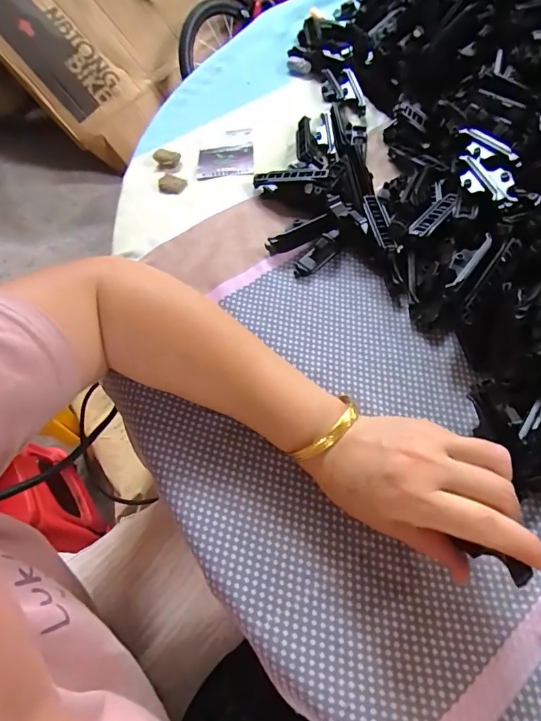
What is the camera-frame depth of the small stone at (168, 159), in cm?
47.5
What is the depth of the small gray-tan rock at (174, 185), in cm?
45.6
